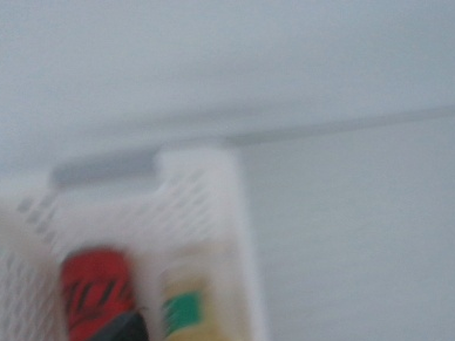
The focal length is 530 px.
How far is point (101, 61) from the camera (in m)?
0.419
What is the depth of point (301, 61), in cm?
46.0
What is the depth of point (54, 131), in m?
0.487
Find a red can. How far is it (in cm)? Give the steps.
Position in the image: (95, 271)
Endpoints: (65, 300), (131, 291)
Apparent size = √((131 - 65)² + (300 - 291)²) = 67 px
Actual size ≈ 5.2 cm
Distance = focal length × actual size / apparent size = 530 × 5.2 / 67 = 41.1 cm
